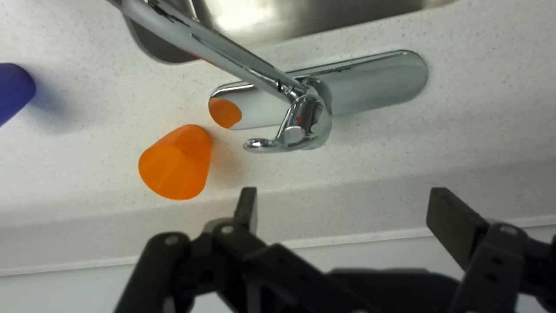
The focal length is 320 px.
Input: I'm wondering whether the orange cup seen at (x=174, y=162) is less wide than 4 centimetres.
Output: No.
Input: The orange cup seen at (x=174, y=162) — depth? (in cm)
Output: 41.3 centimetres.
